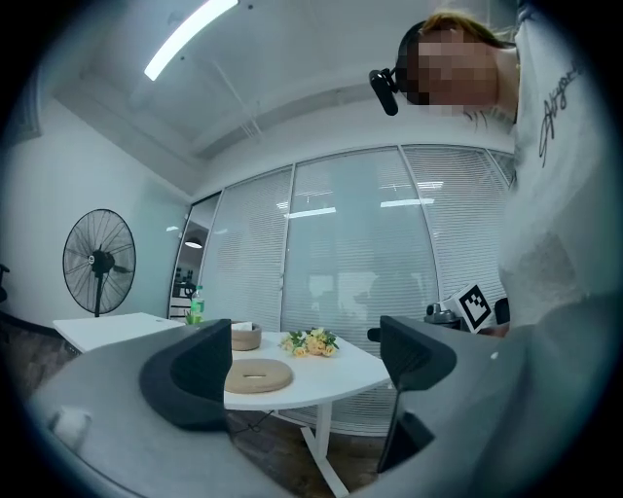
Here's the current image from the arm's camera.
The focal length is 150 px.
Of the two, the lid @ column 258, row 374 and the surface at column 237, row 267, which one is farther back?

The surface at column 237, row 267

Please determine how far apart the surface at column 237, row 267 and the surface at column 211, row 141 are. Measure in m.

Around 2.399 metres

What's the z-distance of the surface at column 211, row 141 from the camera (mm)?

Around 1933 millimetres

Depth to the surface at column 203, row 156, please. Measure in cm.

Around 232.5 centimetres

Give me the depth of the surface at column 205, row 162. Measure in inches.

Around 94.4 inches

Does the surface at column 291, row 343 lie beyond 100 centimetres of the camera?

No

